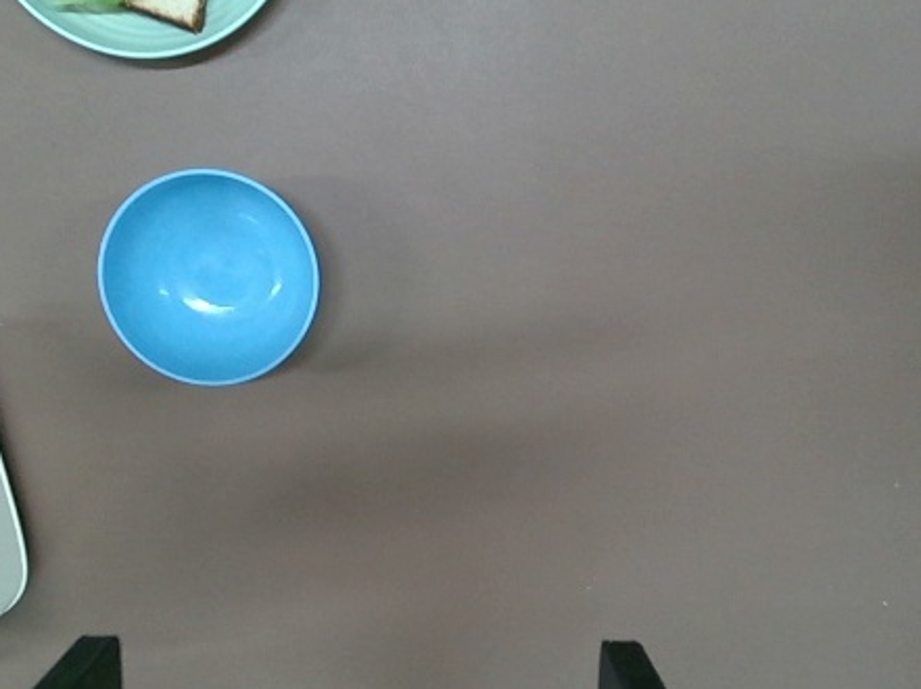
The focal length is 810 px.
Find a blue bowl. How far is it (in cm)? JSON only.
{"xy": [207, 259], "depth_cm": 53.9}
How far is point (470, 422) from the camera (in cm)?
58.0
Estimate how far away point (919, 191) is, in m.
0.552
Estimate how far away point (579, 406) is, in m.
0.580
